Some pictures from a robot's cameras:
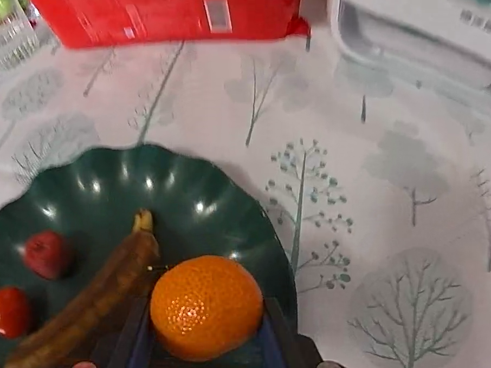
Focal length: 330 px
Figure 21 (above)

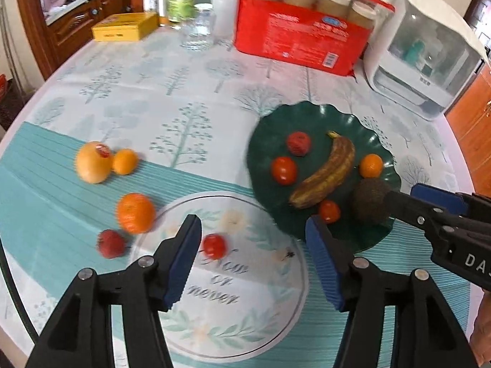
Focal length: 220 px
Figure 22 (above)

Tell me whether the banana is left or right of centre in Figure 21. left
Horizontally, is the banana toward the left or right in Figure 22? right
